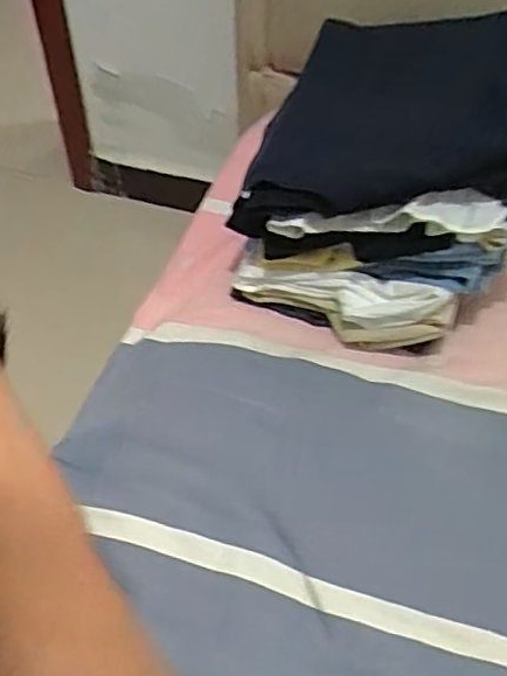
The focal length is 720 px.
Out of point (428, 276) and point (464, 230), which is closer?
point (464, 230)

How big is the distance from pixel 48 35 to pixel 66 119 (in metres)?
0.206

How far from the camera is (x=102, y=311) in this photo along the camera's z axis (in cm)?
181.7

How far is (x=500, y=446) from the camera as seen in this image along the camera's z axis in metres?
0.716

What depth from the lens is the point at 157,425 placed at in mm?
717

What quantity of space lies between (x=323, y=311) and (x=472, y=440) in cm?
20.9

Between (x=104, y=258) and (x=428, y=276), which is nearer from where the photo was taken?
(x=428, y=276)

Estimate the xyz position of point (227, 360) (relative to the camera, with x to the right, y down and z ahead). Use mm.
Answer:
(-29, 24, 783)

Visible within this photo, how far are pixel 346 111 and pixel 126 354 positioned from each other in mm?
351

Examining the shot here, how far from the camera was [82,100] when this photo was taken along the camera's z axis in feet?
5.100

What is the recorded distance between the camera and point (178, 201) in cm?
161.0

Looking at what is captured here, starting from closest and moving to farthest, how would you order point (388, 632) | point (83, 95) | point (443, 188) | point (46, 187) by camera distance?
point (388, 632) < point (443, 188) < point (83, 95) < point (46, 187)

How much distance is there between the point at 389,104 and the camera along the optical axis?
853 millimetres

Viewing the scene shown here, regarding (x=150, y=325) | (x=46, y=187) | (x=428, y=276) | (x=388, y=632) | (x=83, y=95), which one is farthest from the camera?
(x=46, y=187)

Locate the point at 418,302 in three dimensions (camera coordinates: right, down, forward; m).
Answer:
(0.166, -0.035, 0.732)

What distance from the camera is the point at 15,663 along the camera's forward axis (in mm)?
180

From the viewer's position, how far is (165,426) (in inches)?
28.21

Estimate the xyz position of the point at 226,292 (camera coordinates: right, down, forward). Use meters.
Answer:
(-0.032, -0.053, 0.848)

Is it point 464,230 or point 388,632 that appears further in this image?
point 464,230

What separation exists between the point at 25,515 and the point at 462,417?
60.6 cm

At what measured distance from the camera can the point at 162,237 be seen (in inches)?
65.15

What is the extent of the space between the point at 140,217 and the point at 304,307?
932mm

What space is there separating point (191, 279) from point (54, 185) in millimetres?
943
